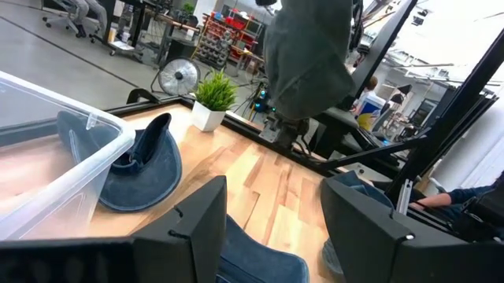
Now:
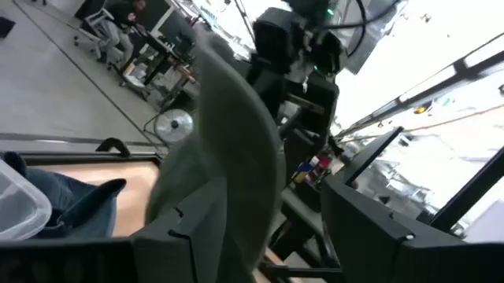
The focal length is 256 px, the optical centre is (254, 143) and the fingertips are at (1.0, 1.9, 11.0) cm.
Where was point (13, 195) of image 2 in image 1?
[94, 127]
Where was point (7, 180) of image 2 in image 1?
[85, 114]
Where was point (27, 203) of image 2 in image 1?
[109, 132]
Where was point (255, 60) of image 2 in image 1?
out of view
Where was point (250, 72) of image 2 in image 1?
out of view
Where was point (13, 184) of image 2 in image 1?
[92, 114]
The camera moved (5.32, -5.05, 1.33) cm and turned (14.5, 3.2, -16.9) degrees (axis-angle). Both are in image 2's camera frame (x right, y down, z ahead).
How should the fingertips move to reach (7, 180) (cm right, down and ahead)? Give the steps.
Same point in image 1: (85, 114)
Lens distortion: small
With the camera's turn undone = (85, 114) rotated by (-14.5, -3.2, 16.9) degrees = (74, 127)
Disparity in x = 74 - 7 = 67 px
Pixels from centre = 74 - 254 = -180 px
Depth = (focal length × move right - pixels from centre × move ahead) / disparity = (256 × 5.32 - (-180) × 1.33) / 67 = (1361.92 - (-239.4)) / 67 = 1601.32 / 67 = 23.9 cm
Right of the camera ≈ -23.4 cm
Down from the camera ≈ 3.5 cm
Offset = (right, down, depth) - fingertips = (-23.4, 3.5, 23.9) - (1.0, 1.9, 11.0) = (-24.4, 1.6, 12.9) cm
Between the fingers? no
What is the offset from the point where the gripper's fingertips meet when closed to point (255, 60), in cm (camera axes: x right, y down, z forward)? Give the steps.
Same point in image 1: out of view, so can't triangulate
Estimated depth ≈ 27.0 cm
Right of the camera = (x - centre x) × depth / focal length = (255 - 254) × 27.0 / 256 = 0.1 cm
Down from the camera = (y - centre y) × depth / focal length = (60 - 143) × 27.0 / 256 = -8.8 cm
Offset = (right, down, depth) - fingertips = (0.1, -8.8, 27.0) - (1.0, 1.9, 11.0) = (-0.9, -10.7, 16.0) cm
Between the fingers? no
